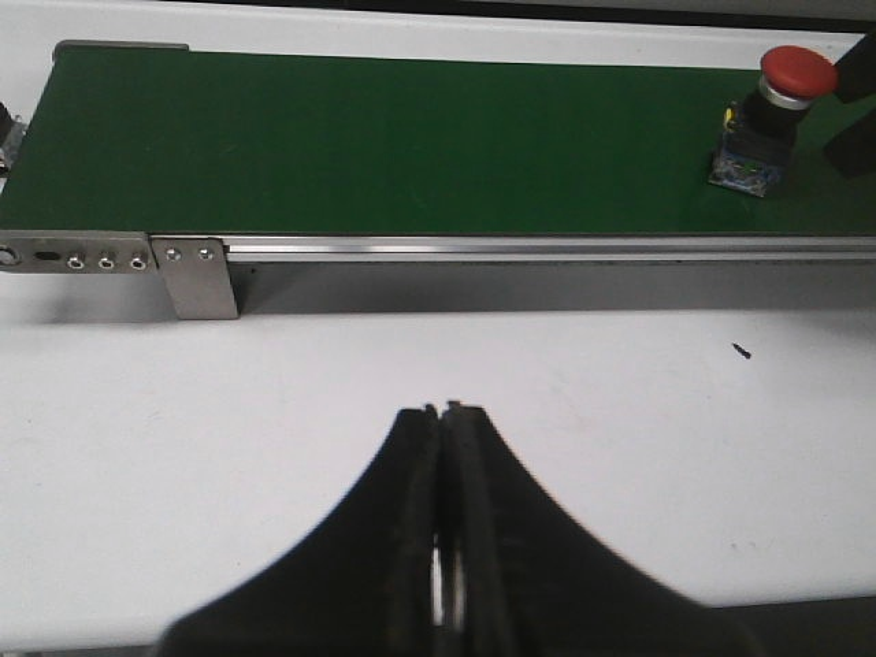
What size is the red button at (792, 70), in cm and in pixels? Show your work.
Actual span ≈ 3.8 cm
Opposite edges: (762, 63), (836, 81)
Span in pixels = sqrt((836 - 762)^2 + (81 - 63)^2) = 76 px
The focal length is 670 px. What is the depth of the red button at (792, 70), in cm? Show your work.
Distance from the camera = focal length * actual span / span in pixels = 670 * 3.8 / 76 = 33.5 cm
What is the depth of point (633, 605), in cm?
6.3
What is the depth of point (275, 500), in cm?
32.8
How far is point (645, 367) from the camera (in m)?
0.396
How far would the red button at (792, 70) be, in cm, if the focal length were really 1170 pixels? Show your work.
Distance from the camera = focal length * actual span / span in pixels = 1170 * 3.8 / 76 = 58.5 cm
